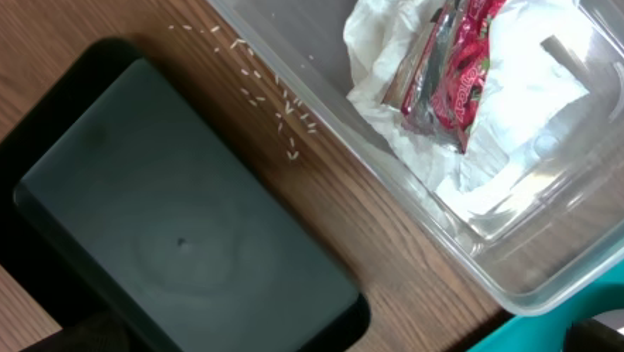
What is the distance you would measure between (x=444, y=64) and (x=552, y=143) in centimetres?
11.6

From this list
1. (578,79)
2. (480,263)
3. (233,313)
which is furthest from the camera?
(233,313)

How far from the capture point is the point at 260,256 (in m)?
0.36

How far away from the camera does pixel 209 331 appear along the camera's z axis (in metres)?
0.38

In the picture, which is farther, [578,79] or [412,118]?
[578,79]

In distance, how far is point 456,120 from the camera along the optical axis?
0.901ft

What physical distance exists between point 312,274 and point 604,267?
0.20 meters

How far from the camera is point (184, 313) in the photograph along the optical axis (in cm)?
37.8

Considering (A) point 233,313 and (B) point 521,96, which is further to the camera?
(A) point 233,313

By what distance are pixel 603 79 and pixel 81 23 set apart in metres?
0.38

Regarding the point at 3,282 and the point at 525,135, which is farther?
the point at 3,282

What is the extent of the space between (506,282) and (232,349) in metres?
0.22

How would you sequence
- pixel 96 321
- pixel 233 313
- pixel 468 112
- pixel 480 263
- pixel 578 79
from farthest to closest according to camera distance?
1. pixel 233 313
2. pixel 480 263
3. pixel 578 79
4. pixel 468 112
5. pixel 96 321

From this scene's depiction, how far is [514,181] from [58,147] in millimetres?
350

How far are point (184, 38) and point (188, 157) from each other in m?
0.09

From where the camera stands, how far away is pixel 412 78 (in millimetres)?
261

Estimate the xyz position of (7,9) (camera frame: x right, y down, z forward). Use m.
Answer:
(-0.231, -0.127, 0.365)

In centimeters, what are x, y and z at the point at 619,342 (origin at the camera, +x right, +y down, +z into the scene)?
(5.4, 2.9, 7.6)

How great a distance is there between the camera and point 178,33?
349 mm

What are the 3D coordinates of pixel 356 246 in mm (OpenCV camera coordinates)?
(35, 54, 352)

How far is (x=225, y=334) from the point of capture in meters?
0.38

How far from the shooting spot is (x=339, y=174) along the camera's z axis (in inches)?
13.63

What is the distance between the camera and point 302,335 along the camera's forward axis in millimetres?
366
